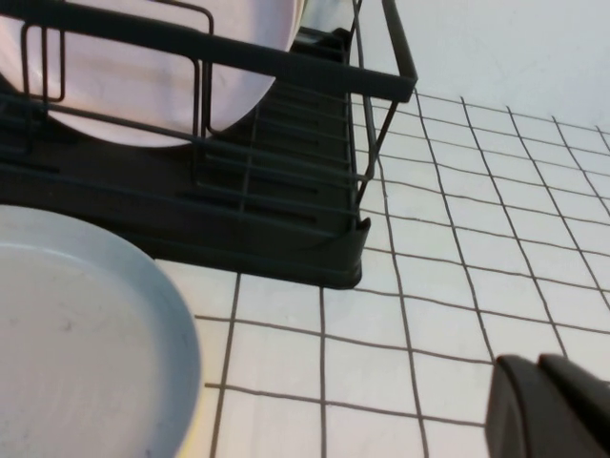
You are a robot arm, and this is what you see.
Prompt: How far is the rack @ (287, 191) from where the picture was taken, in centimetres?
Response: That's 36.1 centimetres.

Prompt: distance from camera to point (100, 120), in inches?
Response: The depth is 12.3 inches.

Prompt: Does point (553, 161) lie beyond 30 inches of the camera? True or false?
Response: False

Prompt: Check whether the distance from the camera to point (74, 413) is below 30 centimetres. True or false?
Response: True

